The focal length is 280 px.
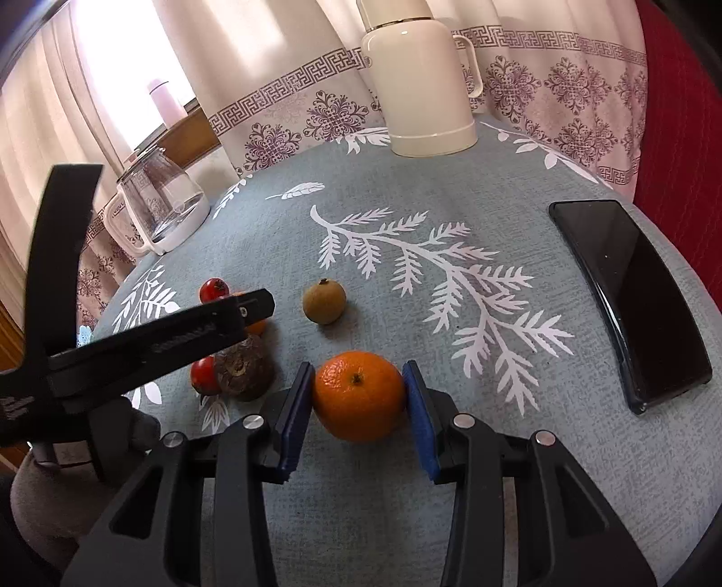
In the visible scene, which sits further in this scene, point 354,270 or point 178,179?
point 178,179

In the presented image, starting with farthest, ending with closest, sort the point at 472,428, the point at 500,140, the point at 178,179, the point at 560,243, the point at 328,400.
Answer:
1. the point at 178,179
2. the point at 500,140
3. the point at 560,243
4. the point at 328,400
5. the point at 472,428

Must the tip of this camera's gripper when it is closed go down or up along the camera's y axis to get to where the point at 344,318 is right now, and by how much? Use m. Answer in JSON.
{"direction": "up", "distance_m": 0.023}

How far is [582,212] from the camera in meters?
0.156

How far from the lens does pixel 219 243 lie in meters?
0.335

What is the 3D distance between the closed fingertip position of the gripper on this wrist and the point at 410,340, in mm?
37

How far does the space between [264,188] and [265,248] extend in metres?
0.210

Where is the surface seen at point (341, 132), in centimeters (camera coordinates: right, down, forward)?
(-3.6, -35.2, 51.8)

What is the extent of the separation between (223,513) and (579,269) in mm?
208

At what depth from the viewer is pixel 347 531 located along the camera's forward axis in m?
0.091

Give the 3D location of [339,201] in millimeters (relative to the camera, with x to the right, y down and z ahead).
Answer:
(-21, -104, 288)

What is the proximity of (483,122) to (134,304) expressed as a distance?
0.636 m

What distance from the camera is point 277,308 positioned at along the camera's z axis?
0.208 metres

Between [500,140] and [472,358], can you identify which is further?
[500,140]

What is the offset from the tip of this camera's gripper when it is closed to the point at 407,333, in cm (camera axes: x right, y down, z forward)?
(2.6, -1.6, 2.5)

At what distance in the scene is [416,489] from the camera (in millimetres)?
97

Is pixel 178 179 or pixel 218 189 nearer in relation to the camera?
pixel 178 179

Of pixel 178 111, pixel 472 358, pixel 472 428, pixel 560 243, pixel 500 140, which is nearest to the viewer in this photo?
pixel 472 428

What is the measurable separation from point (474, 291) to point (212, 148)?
68.2 centimetres

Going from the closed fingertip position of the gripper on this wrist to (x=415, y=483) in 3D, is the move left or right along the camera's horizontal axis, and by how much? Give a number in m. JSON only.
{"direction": "right", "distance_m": 0.023}

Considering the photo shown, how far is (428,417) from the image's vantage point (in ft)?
0.257

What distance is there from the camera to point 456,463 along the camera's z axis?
0.062 meters

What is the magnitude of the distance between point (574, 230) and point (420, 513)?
19.7 centimetres

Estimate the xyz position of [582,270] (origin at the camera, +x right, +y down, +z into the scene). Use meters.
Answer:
(0.145, -0.018, 0.137)

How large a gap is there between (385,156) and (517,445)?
37.3cm

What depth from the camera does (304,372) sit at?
4.23 inches

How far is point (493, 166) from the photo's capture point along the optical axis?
9.66 inches
